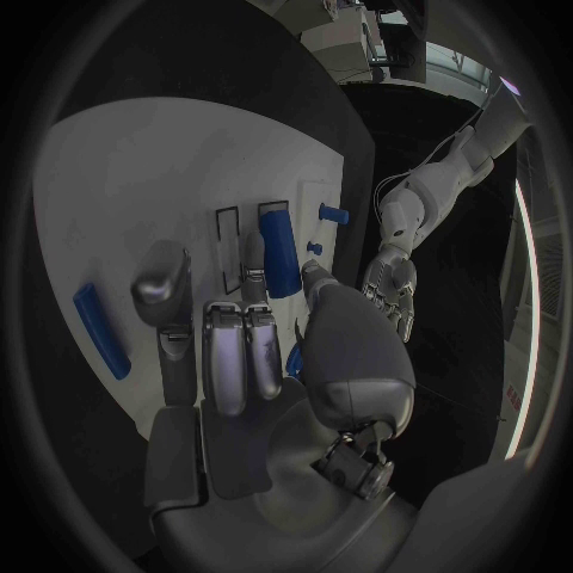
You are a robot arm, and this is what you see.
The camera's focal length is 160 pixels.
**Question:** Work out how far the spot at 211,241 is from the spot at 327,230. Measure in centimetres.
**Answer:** 21.3 cm

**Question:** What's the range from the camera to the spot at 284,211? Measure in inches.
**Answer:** 5.1 in

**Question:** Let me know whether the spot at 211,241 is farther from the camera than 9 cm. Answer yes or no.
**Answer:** Yes

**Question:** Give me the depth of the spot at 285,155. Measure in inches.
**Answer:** 6.0 in

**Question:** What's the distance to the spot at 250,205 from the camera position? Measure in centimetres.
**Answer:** 12.3 cm

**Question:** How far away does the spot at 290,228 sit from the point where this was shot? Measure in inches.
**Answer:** 5.3 in

